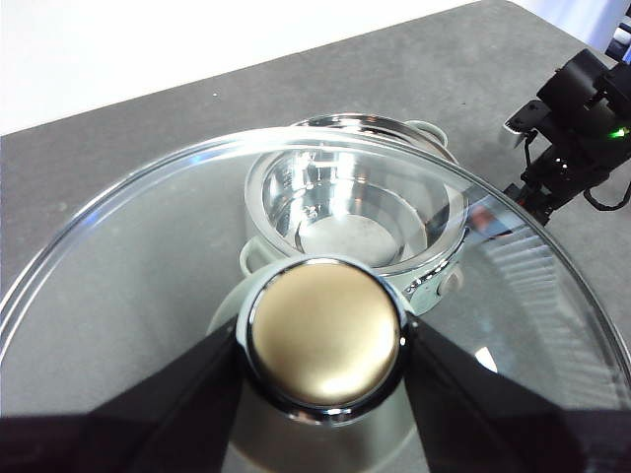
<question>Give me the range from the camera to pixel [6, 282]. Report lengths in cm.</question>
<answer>53.9 centimeters</answer>
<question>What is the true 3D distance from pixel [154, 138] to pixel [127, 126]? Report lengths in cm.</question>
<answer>5.6 centimeters</answer>
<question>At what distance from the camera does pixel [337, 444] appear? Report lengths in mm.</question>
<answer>112 millimeters</answer>
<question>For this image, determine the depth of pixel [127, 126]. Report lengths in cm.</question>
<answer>73.1 centimeters</answer>
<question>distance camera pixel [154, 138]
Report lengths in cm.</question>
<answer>71.4 centimeters</answer>
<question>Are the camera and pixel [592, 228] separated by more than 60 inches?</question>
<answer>No</answer>
